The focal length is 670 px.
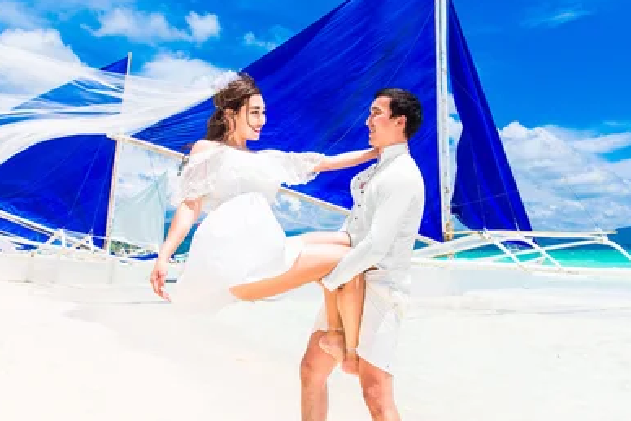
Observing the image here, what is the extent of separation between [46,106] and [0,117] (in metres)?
0.38

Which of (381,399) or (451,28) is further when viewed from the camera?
(451,28)

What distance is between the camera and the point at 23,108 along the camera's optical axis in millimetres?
5517

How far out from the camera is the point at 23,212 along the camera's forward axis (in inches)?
825

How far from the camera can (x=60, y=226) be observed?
22.5 m

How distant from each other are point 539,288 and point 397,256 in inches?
594

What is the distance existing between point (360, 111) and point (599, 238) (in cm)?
461

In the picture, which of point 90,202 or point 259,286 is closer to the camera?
point 259,286

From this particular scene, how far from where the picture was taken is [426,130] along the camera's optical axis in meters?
11.7

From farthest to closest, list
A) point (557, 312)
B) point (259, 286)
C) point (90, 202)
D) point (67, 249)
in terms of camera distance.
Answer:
point (90, 202) → point (67, 249) → point (557, 312) → point (259, 286)

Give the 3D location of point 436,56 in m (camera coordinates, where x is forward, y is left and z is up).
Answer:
(12.09, -2.17, 2.78)

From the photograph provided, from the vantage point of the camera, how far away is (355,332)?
2.63 m

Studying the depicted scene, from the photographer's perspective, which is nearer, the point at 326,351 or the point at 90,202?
the point at 326,351

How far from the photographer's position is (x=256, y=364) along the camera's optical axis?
5953 millimetres

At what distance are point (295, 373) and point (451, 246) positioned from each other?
6.34 meters

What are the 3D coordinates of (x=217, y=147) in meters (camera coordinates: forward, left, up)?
(2.79, 0.41, 0.27)

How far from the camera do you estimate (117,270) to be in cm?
1732

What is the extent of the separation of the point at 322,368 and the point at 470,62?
10938mm

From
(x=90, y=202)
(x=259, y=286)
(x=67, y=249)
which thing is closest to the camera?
(x=259, y=286)

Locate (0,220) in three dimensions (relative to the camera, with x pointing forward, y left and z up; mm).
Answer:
(23691, 11236, -346)

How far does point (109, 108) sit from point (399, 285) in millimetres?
4018

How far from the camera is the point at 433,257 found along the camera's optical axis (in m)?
12.2

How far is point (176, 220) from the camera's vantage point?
279 centimetres
